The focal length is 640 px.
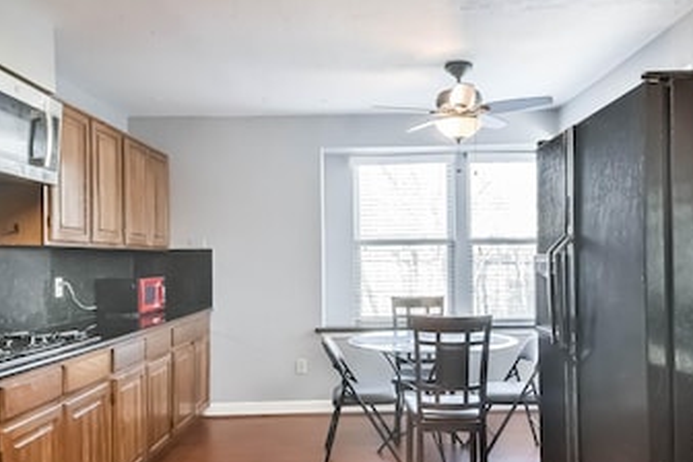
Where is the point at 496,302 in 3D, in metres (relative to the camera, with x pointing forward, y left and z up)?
(5.33, -1.25, -0.60)

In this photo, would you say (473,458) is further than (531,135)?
No

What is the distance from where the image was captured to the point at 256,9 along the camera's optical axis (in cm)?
307

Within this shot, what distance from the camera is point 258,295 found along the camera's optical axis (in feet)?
17.2

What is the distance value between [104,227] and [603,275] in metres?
2.87

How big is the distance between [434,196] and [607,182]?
3.44m

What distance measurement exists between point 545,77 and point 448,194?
138 centimetres

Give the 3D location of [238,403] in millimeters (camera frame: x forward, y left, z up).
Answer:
(5173, 876, -1404)

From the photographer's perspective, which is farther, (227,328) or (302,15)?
(227,328)

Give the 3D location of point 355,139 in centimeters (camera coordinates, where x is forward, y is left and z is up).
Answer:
(528, -8, 73)

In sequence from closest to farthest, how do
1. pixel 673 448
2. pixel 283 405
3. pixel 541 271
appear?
pixel 673 448 < pixel 541 271 < pixel 283 405

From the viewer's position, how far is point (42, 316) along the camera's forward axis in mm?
3737

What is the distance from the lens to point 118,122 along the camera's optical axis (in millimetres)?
5173

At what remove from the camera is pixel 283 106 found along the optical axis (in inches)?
196

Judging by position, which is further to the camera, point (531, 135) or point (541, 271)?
point (531, 135)

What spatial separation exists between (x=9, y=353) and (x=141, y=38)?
1.74 m

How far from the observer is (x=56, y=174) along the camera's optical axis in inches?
121

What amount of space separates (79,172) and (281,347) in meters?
2.29

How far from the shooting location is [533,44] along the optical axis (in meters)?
3.64

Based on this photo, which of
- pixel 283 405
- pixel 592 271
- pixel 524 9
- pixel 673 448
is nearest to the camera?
pixel 673 448

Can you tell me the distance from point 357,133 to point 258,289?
59.1 inches

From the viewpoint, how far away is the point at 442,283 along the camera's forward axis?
537 cm

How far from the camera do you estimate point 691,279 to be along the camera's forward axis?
5.48 ft
